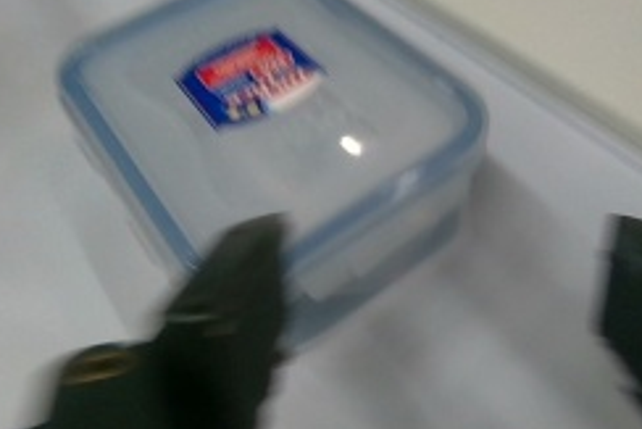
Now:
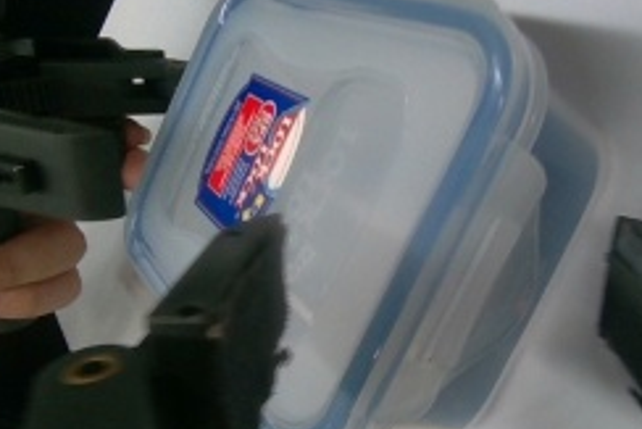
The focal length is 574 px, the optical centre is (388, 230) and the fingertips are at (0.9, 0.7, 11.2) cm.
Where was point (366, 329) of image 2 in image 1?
[319, 226]
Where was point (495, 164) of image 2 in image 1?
[449, 176]
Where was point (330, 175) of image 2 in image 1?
[328, 124]
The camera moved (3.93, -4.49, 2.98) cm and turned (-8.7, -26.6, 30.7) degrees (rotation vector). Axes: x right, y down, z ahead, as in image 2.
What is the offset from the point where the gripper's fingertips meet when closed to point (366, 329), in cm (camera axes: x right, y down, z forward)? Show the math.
Same point in image 1: (319, 226)
Lens distortion: small
Corrected for the turn = (319, 226) rotated by (8.7, 26.6, -30.7) degrees = (565, 103)
Parallax in y = 103 - 329 = -226 px
Pixels from centre = 103 - 230 = -127 px
Depth = (focal length × move down - pixels from centre × move ahead) / parallax = (574 × (-4.49) - (-127) × 2.98) / (-226) = (-2577.26 - (-378.46)) / (-226) = -2198.8 / (-226) = 9.7 cm
Right of the camera = (x - centre x) × depth / focal length = (366 - 388) × 9.7 / 574 = -0.4 cm
Down from the camera = (y - centre y) × depth / focal length = (329 - 230) × 9.7 / 574 = 1.7 cm
Offset = (right, down, depth) - fingertips = (-0.4, 1.7, 9.7) - (0.9, 0.7, 11.2) = (-1.3, 1.0, -1.5) cm
Between the fingers? yes
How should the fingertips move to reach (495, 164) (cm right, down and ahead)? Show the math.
Same point in image 1: (449, 176)
Lens distortion: small
Corrected for the turn = (449, 176) rotated by (8.7, 26.6, -30.7) degrees = (675, -36)
Parallax in y = -36 - 164 = -200 px
Pixels from centre = -36 - 230 = -266 px
Depth = (focal length × move down - pixels from centre × move ahead) / parallax = (574 × (-4.49) - (-266) × 2.98) / (-200) = (-2577.26 - (-792.68)) / (-200) = -1784.58 / (-200) = 8.9 cm
Right of the camera = (x - centre x) × depth / focal length = (495 - 388) × 8.9 / 574 = 1.7 cm
Down from the camera = (y - centre y) × depth / focal length = (164 - 230) × 8.9 / 574 = -1.0 cm
Offset = (right, down, depth) - fingertips = (1.7, -1.0, 8.9) - (0.9, 0.7, 11.2) = (0.8, -1.7, -2.3) cm
Between the fingers? no
